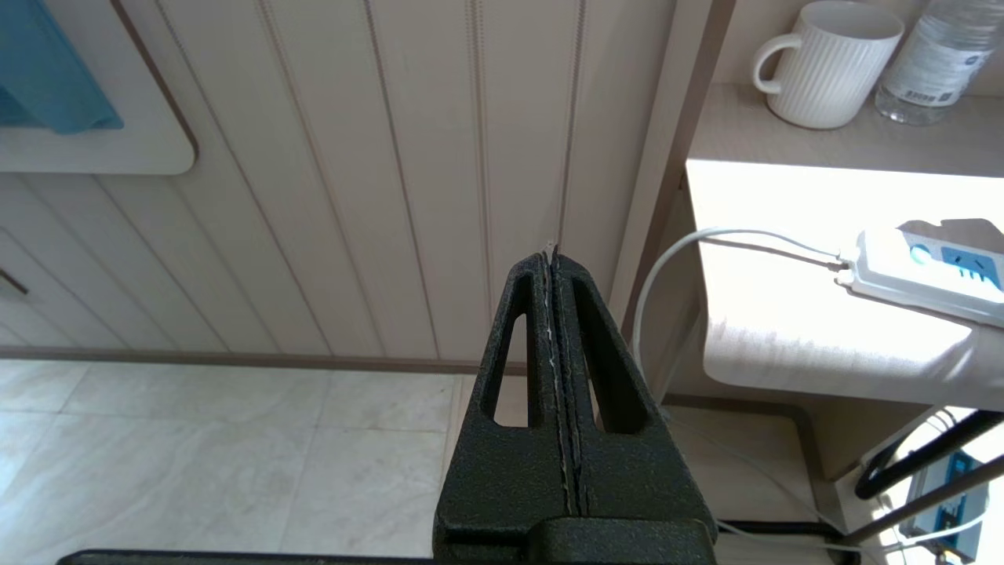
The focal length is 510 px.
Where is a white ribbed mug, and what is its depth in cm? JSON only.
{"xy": [838, 45], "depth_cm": 42.7}
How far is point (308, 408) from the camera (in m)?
1.013
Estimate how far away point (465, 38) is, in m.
0.547
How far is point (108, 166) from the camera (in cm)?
68.0
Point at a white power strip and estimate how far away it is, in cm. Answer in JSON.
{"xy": [911, 269], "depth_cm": 34.5}
